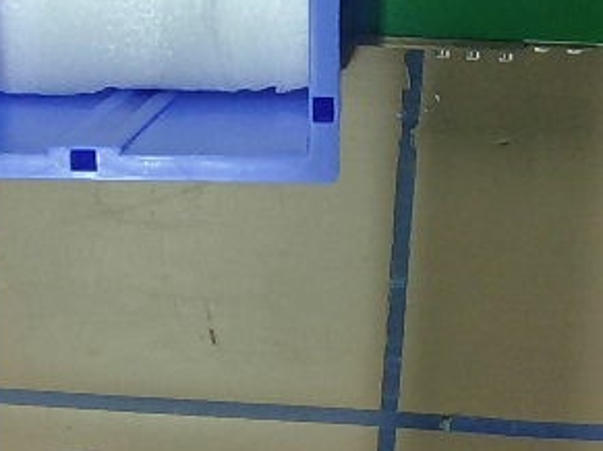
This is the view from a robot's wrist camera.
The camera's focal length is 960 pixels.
* **camera proximity point (119, 100) vs point (141, 445):** Point (119, 100)
* **distance camera to point (166, 435):** 57.2 cm
* **point (554, 156) distance from viewpoint:** 51.3 cm
* **more distant: point (517, 445) or point (202, 58):** Point (517, 445)
* **range to point (34, 212):** 53.5 cm
* **point (119, 100) to point (34, 212) straight line:** 10.4 cm
